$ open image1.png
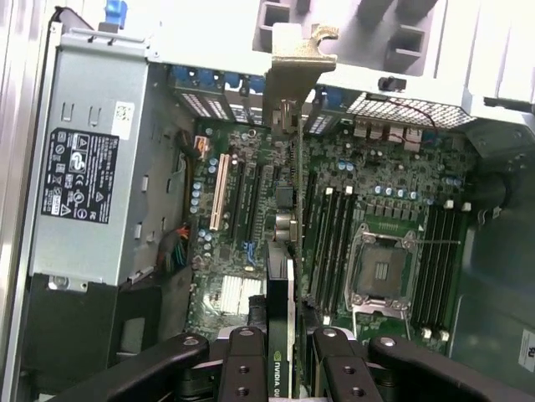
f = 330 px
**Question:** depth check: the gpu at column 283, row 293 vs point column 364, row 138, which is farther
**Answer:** point column 364, row 138

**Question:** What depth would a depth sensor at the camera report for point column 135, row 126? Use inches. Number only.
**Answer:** 9.3

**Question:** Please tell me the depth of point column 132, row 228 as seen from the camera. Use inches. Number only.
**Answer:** 9.9

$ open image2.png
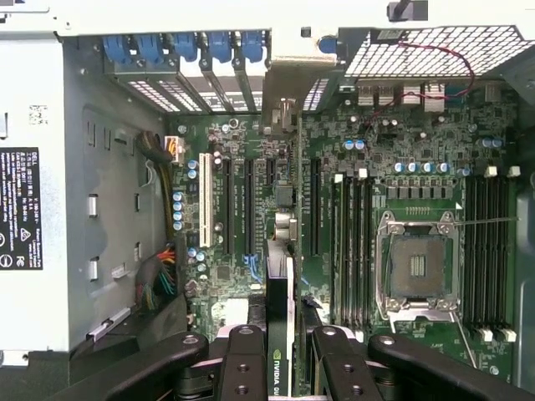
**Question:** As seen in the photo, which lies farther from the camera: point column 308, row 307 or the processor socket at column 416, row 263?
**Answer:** processor socket at column 416, row 263

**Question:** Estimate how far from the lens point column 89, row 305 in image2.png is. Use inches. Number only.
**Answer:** 7.5

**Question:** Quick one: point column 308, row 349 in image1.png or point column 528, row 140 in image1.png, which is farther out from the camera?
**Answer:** point column 528, row 140 in image1.png

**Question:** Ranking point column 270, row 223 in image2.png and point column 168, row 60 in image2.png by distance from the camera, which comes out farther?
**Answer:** point column 270, row 223 in image2.png

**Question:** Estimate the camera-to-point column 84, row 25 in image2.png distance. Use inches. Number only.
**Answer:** 6.4

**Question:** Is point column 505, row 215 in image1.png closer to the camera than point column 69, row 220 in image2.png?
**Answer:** Nope.

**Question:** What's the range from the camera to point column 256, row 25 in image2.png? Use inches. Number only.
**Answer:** 6.2

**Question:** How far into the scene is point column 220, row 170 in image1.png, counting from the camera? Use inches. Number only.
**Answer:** 14.5

